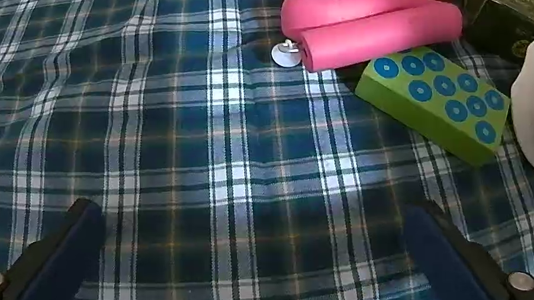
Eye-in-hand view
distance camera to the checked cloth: 15.8 cm
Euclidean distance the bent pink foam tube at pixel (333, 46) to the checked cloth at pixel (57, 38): 12.9 cm
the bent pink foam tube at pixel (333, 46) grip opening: 1.5 cm
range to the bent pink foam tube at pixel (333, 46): 12.1 cm
